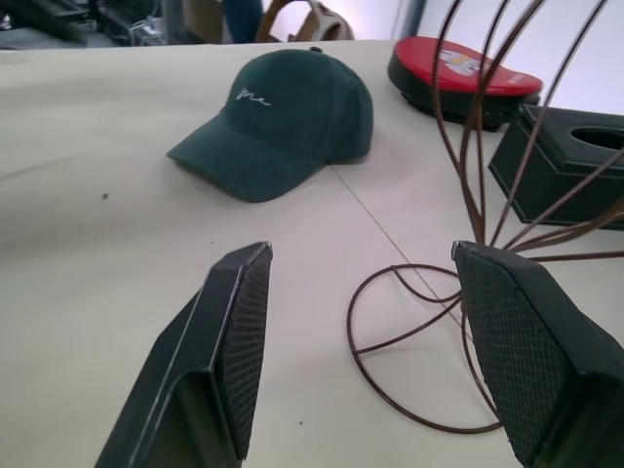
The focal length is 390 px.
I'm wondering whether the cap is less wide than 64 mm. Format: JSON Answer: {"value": false}
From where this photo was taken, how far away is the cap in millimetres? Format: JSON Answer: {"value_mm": 456}
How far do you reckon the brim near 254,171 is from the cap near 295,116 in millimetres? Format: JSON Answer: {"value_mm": 83}
